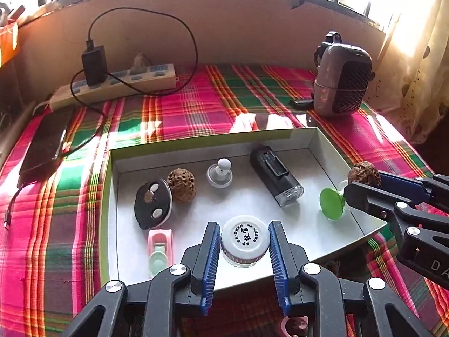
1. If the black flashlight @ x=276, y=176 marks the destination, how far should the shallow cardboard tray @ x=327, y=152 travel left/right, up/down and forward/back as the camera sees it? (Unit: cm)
left by 6.9 cm, down by 2.8 cm and back by 3.3 cm
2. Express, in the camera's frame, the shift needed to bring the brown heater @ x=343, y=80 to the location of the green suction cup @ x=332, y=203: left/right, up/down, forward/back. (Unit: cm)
left by 7.1 cm, down by 17.5 cm and back by 9.4 cm
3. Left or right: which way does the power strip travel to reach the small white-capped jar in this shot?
right
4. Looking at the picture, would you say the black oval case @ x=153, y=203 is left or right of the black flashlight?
left
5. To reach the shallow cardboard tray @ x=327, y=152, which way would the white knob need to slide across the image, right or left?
right
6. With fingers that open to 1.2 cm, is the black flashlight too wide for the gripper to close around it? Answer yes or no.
yes
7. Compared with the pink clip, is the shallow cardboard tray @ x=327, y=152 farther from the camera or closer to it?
farther
